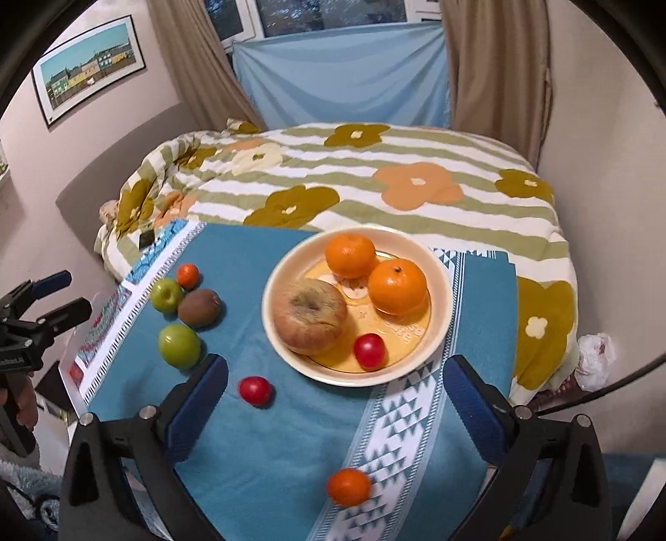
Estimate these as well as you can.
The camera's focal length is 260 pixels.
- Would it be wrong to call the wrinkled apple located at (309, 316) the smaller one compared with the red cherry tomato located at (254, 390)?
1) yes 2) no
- 1
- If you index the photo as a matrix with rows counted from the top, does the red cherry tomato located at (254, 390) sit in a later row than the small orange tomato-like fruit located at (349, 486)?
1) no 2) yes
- 1
